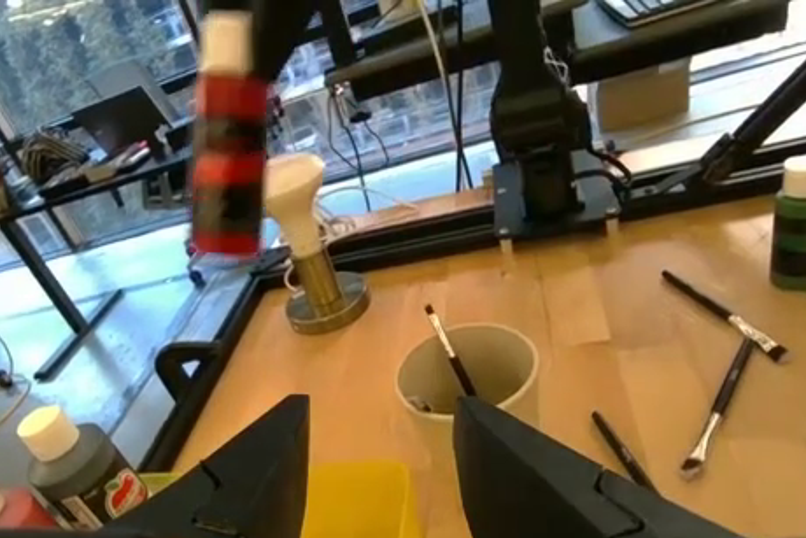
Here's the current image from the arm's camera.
Looking at the picture, what's the actual width of the white cap at <48, 431>? -> 2.8 centimetres
Work out how far the white cap at <48, 431> is from the camera's viewpoint. -> 32.2 centimetres
